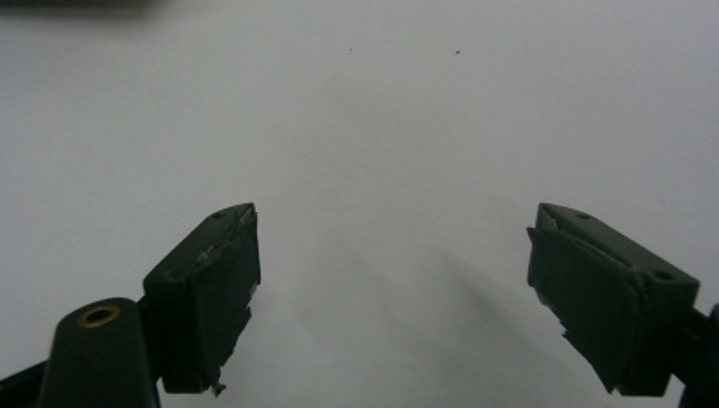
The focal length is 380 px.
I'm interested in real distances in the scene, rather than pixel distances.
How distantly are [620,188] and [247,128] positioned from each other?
5.77 inches

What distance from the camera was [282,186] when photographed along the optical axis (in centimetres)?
13.9

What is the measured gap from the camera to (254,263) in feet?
0.291

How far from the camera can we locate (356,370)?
11.1 centimetres

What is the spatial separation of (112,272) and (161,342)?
7.4 centimetres

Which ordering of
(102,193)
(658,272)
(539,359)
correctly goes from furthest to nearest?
1. (102,193)
2. (539,359)
3. (658,272)

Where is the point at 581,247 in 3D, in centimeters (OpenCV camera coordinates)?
(4.3, 0.8, 7.3)

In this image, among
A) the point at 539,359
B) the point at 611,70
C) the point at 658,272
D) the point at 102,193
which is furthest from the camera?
the point at 611,70

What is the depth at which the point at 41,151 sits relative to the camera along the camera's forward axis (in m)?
0.143

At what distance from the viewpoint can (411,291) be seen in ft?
0.401

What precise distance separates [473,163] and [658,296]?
3.61 inches

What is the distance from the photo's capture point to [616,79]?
172mm

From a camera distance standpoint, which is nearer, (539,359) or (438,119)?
(539,359)

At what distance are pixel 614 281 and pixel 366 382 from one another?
0.072 meters

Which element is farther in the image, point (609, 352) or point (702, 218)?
point (702, 218)

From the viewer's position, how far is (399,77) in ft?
0.548

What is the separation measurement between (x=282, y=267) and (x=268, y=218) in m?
0.019

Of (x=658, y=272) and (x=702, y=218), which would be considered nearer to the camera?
(x=658, y=272)

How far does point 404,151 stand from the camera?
0.148 metres

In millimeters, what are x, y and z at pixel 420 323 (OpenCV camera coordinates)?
(19, 37, 118)

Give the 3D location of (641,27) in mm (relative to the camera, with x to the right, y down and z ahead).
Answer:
(144, -90, 192)

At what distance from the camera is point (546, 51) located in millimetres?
179

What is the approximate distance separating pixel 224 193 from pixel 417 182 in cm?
7.0
